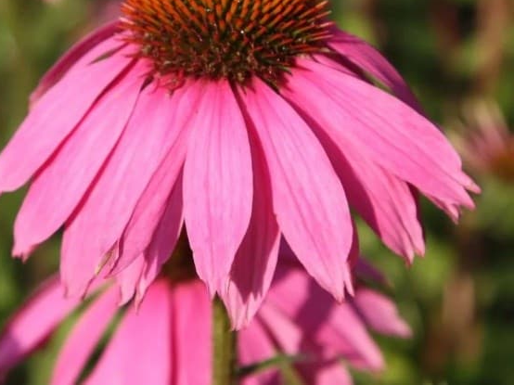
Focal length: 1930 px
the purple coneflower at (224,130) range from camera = 12.1in
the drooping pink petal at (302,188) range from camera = 11.9in
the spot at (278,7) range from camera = 13.0in
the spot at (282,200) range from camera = 11.9in
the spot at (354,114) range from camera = 12.3in
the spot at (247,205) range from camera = 11.8in
